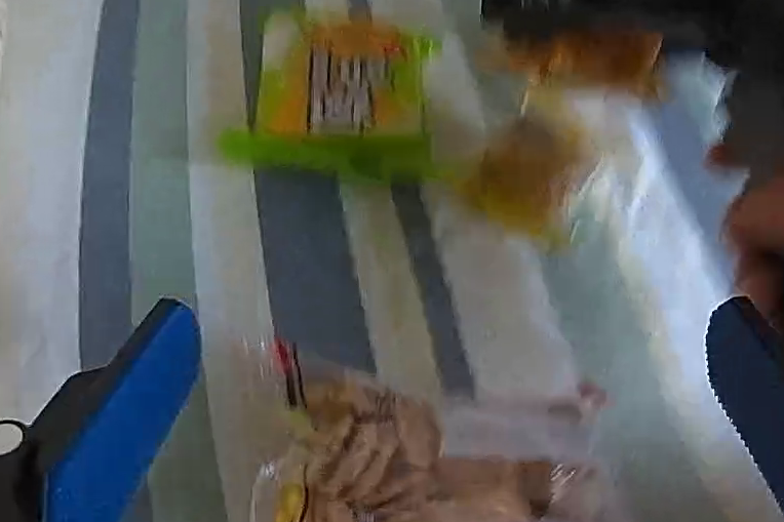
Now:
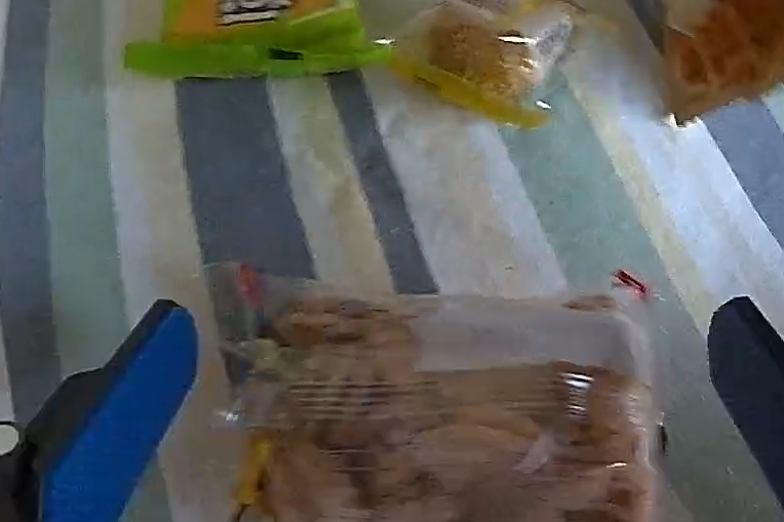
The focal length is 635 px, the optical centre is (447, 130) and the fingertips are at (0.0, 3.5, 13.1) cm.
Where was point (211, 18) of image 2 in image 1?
[301, 121]
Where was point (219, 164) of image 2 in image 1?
[292, 250]
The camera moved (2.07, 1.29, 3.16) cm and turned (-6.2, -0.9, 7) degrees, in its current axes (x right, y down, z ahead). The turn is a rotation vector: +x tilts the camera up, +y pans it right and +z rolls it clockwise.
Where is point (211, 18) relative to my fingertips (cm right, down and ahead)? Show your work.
In image 1: (301, 121)
Lens distortion: too large to triangulate
Depth: about 16.5 cm
Right of the camera: about -6.5 cm
Down from the camera: about -3.1 cm
Offset = (right, down, depth) - fingertips = (-6.5, -3.1, 16.5) - (0.0, 3.5, 13.1) = (-6.5, -6.6, 3.4) cm
If I closed now, would that point be between the fingertips? no
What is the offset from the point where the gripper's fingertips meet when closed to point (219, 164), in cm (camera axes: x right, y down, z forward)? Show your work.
In image 1: (292, 250)
Lens distortion: small
Without the rotation = (292, 250) rotated by (6.2, 0.9, -7) degrees = (316, 197)
Shift in x = 316 - 219 = 97 px
Pixels from centre = 316 - 447 = -131 px
Depth = (focal length * move right - pixels from centre * move ahead) / shift = (635 * 2.07 - (-131) * 3.16) / 97 = (1314.45 - (-413.96)) / 97 = 1728.41 / 97 = 17.8 cm
Right of the camera: about -6.7 cm
Down from the camera: about 1.0 cm
Offset = (right, down, depth) - fingertips = (-6.7, 1.0, 17.8) - (0.0, 3.5, 13.1) = (-6.7, -2.5, 4.7) cm
If I closed now, would that point be between the fingertips? no
